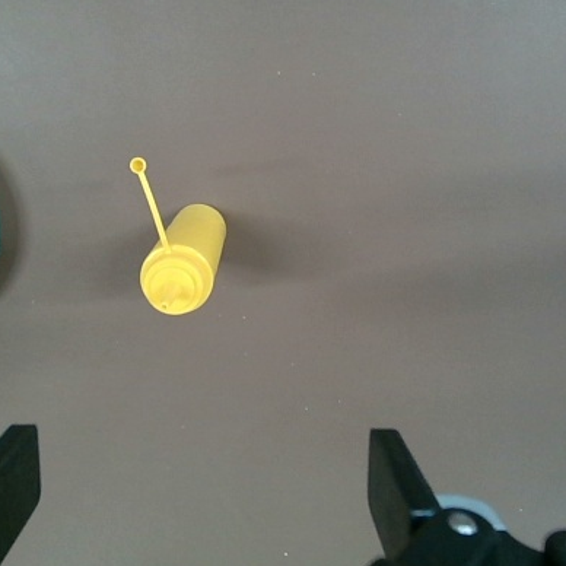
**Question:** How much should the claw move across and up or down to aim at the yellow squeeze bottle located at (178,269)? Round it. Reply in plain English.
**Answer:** 3 centimeters left and 2 centimeters up should do it.

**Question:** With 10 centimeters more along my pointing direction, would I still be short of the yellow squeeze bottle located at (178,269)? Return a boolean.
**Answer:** true

